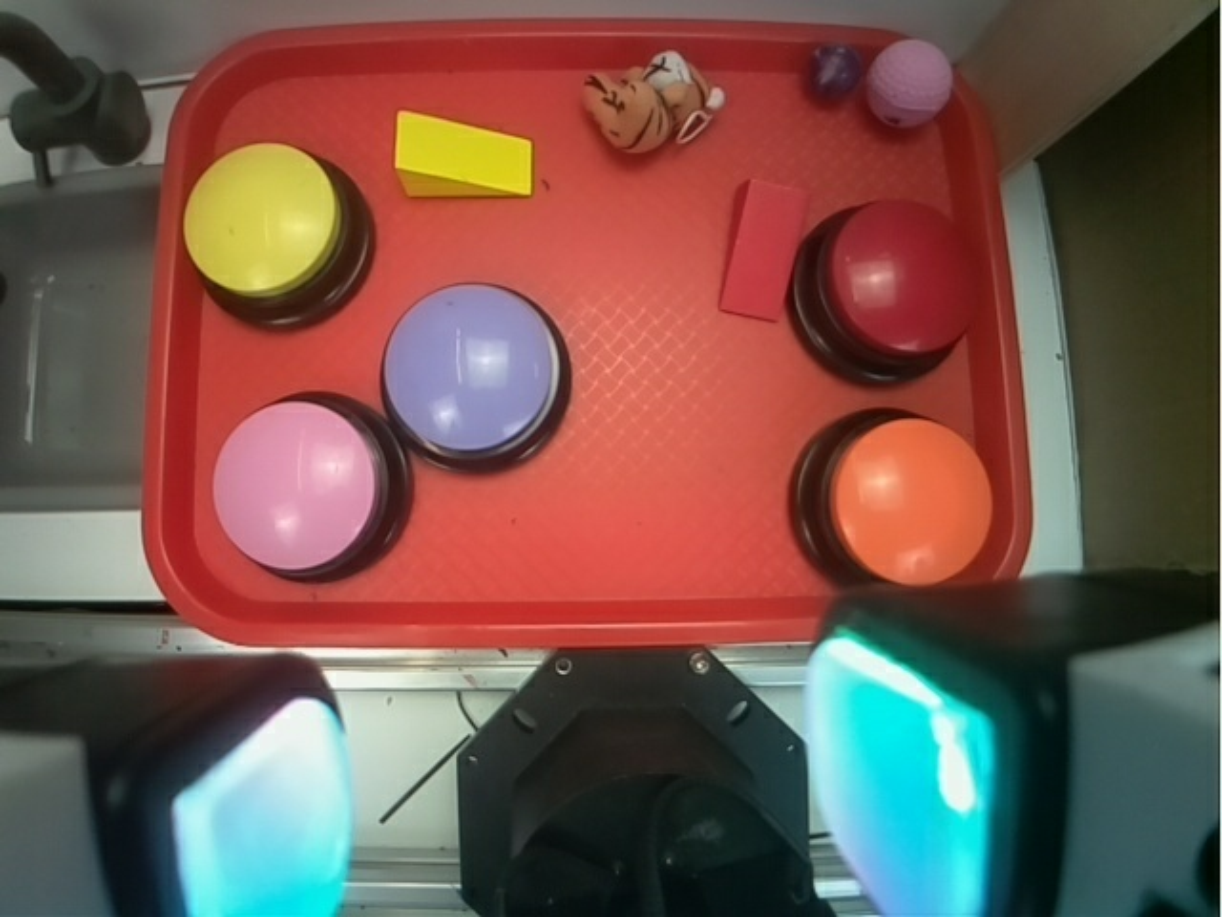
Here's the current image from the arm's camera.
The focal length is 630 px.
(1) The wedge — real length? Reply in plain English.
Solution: Roughly 6.3 centimetres.
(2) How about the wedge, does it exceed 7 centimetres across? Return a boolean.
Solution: false
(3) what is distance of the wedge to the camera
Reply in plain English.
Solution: Somewhere near 28.4 centimetres.
